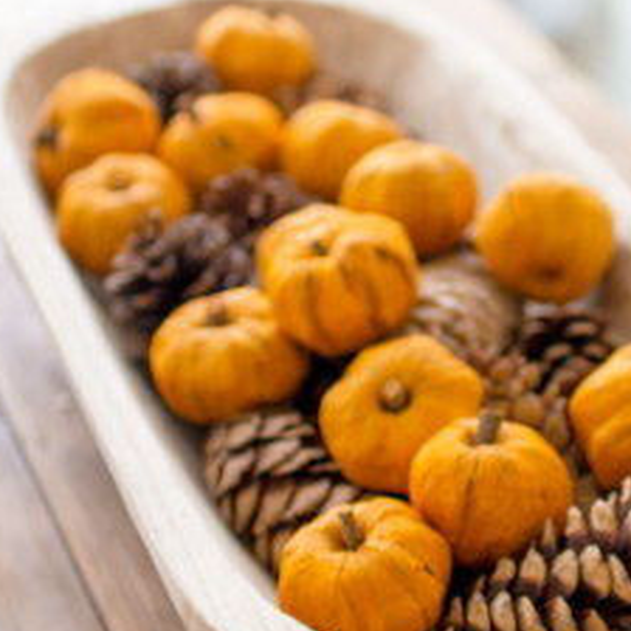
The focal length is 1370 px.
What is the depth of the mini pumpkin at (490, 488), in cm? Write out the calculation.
Edges: (431, 525), (548, 442)
Physical size ≈ 6.7 cm
Apparent size = sqrt((548 - 431)^2 + (525 - 442)^2) = 143 px
Depth = focal length * physical size / apparent size = 1370 * 6.7 / 143 = 64.2 cm
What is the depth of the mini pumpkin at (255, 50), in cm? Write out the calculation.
Edges: (196, 50), (315, 50)
Physical size ≈ 8.7 cm
Apparent size = 315 - 196 = 119 px
Depth = focal length * physical size / apparent size = 1370 * 8.7 / 119 = 100.2 cm
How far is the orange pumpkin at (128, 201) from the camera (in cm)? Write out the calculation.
Edges: (63, 245), (169, 166)
Physical size ≈ 8.3 cm
Apparent size = sqrt((169 - 63)^2 + (245 - 166)^2) = 132 px
Depth = focal length * physical size / apparent size = 1370 * 8.3 / 132 = 86.1 cm
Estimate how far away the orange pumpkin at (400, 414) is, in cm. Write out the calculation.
Edges: (450, 351), (342, 472)
Physical size ≈ 8.3 cm
Apparent size = sqrt((450 - 342)^2 + (472 - 351)^2) = 162 px
Depth = focal length * physical size / apparent size = 1370 * 8.3 / 162 = 70.2 cm
